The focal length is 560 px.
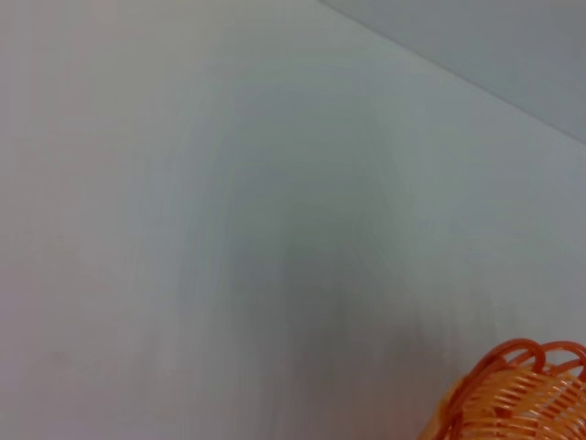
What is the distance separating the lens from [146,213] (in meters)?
0.218

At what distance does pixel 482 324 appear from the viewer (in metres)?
0.316

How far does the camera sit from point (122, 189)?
21.6 centimetres

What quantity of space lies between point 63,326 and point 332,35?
9.00 inches

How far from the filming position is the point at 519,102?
0.425 meters

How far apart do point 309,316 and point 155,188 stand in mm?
87

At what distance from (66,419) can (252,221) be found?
0.108 metres

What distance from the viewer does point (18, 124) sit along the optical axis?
0.661 ft

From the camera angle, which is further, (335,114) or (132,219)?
(335,114)

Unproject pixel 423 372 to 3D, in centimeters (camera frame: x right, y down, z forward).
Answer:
(6.7, 7.4, 27.5)

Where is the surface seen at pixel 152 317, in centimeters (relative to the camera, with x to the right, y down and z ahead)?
(-4.9, 3.5, 20.5)

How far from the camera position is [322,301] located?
0.255m

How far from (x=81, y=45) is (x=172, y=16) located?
0.171 feet

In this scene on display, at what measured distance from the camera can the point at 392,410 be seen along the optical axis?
0.836 ft

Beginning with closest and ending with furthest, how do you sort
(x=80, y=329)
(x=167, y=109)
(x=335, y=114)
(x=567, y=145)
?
(x=80, y=329) < (x=167, y=109) < (x=335, y=114) < (x=567, y=145)

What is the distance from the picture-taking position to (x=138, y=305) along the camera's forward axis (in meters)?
0.203

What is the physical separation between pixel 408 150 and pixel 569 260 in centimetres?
15.6

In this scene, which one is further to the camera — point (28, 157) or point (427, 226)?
point (427, 226)

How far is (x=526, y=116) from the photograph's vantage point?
17.26 inches

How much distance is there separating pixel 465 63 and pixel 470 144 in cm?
5.7

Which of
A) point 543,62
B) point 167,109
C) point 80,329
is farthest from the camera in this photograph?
point 543,62

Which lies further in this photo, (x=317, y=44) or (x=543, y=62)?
(x=543, y=62)

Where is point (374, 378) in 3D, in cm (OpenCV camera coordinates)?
(4.0, 7.1, 25.6)
